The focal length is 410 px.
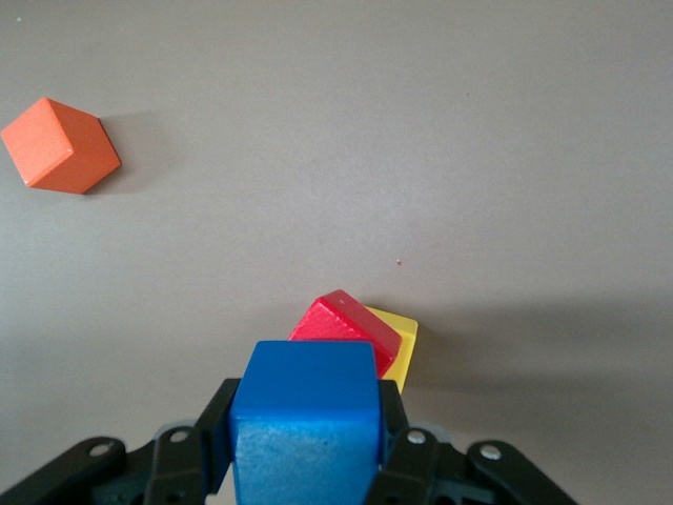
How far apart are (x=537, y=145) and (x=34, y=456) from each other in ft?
1.608

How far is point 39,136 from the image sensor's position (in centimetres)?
29.5

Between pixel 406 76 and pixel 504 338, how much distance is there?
0.194m

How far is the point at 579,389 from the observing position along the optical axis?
26.6 centimetres

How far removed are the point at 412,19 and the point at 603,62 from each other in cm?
12.8

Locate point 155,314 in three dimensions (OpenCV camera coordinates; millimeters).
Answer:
(-152, 49, 334)

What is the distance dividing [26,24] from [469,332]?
452 mm

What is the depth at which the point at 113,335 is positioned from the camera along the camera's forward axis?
1.128 ft

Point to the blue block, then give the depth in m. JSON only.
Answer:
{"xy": [305, 406], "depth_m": 0.135}

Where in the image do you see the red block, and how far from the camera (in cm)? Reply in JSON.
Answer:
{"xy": [342, 324], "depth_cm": 19.6}

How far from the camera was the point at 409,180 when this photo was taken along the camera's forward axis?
0.287 m

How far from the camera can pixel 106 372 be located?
346mm

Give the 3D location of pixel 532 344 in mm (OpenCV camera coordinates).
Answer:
(130, 61, 272)

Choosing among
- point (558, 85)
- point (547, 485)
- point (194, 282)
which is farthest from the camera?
point (194, 282)

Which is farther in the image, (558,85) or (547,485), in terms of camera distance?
(558,85)

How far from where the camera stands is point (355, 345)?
17.3 centimetres

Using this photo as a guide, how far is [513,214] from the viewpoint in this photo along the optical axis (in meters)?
0.272

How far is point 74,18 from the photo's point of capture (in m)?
0.345

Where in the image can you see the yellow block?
(404, 343)

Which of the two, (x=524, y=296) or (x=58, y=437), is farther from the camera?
(x=58, y=437)
